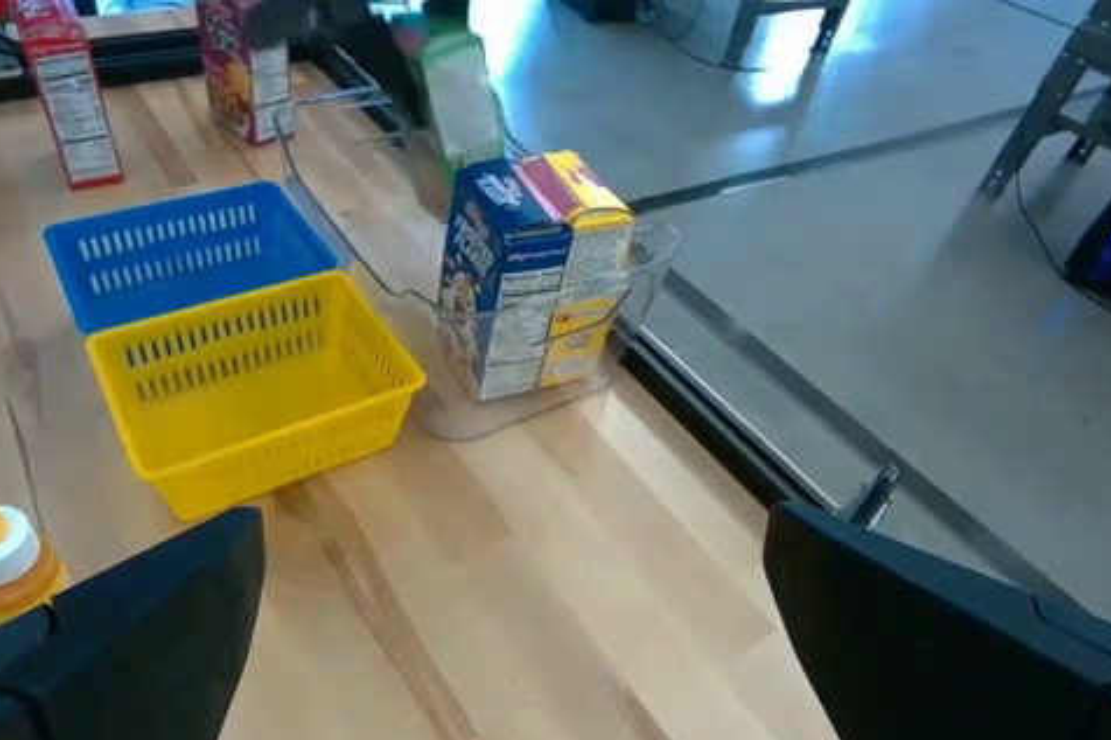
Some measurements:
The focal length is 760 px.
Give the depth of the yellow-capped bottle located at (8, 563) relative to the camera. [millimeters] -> 271 millimeters
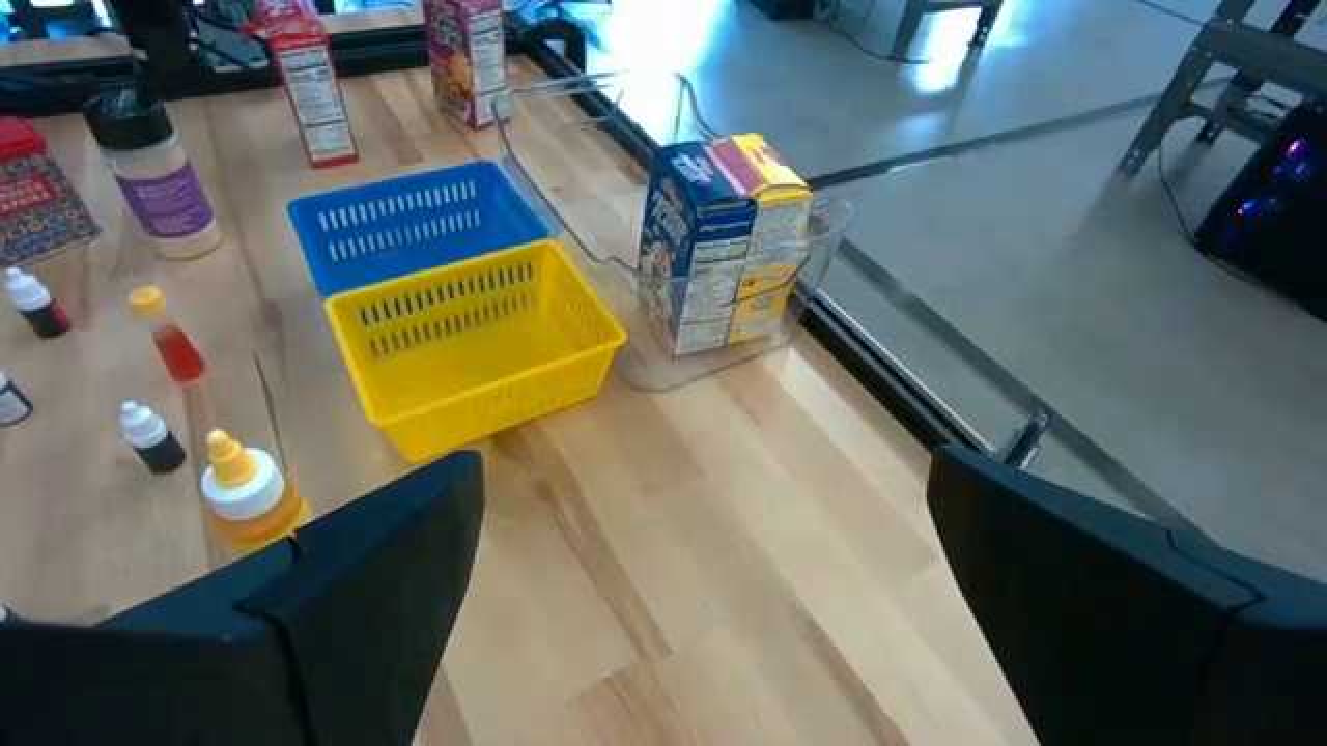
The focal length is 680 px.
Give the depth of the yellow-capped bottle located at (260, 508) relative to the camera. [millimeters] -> 273 millimeters
